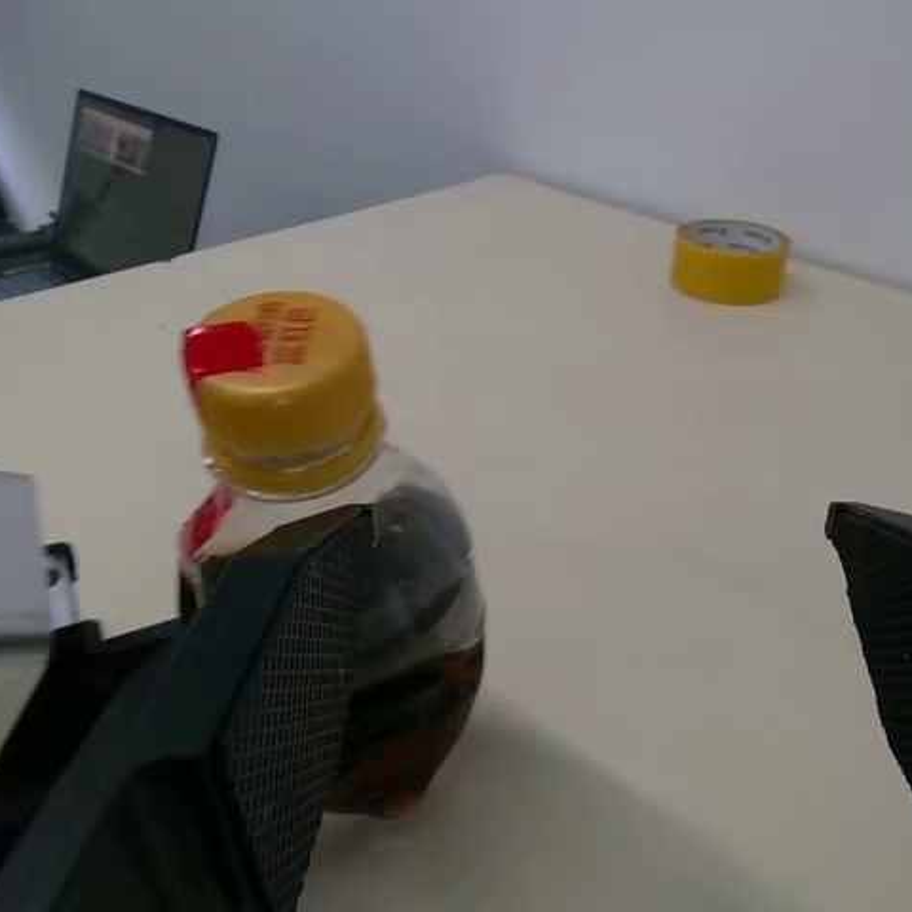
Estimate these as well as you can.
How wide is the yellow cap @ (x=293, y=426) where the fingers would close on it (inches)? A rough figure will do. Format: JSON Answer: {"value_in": 1}
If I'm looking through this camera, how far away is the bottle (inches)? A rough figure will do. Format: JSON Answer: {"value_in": 5}
